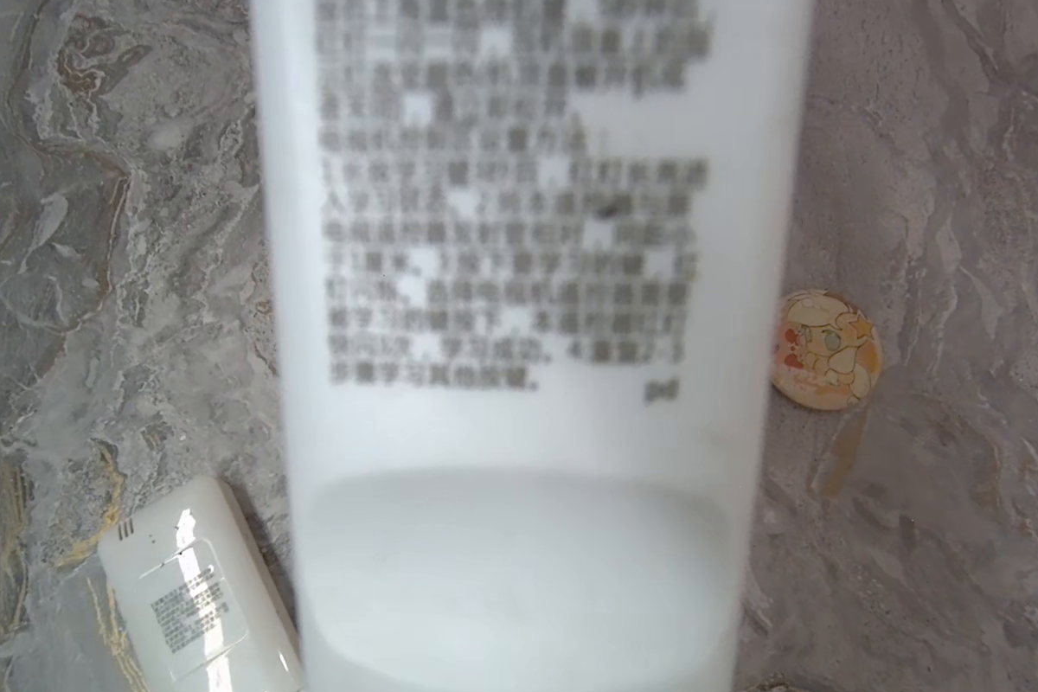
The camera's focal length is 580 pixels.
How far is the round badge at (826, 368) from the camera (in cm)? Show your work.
Physical span ≈ 5.5 cm
Opposite edges: (823, 409), (834, 295)
Span in the image = sqrt((834 - 823)^2 + (409 - 295)^2) = 115 px
Distance = focal length * physical span / span in the image = 580 * 5.5 / 115 = 27.7 cm
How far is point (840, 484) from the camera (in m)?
0.27
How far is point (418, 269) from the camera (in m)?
0.05
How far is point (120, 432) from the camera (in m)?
0.26
